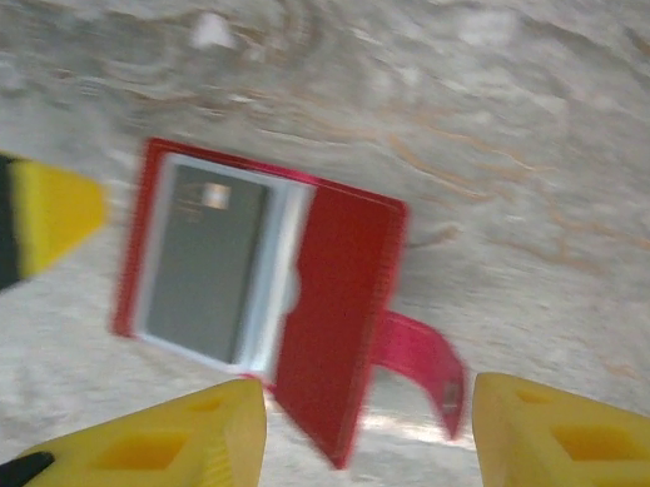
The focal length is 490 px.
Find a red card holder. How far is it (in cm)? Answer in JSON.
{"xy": [341, 329], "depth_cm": 19.2}
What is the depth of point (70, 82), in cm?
26.6
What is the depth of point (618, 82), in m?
0.193
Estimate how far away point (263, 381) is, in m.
0.231
